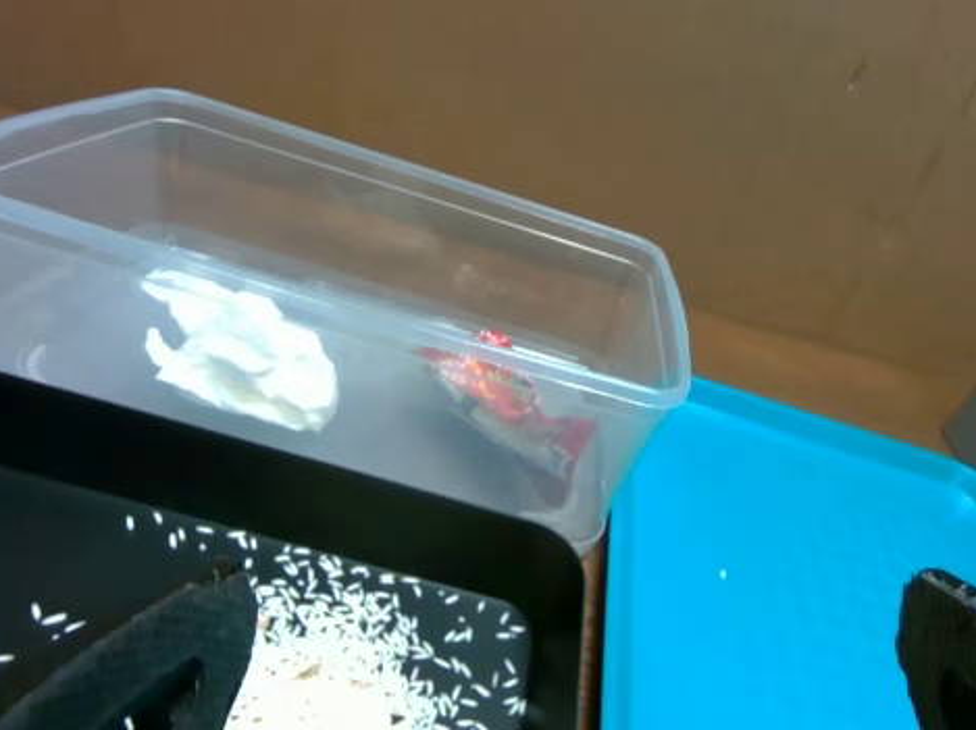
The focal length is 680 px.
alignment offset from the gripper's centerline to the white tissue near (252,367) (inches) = left by 5.3, down by 2.1
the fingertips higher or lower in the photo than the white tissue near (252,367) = lower
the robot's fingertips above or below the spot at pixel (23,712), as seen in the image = above
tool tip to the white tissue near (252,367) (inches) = 8.9
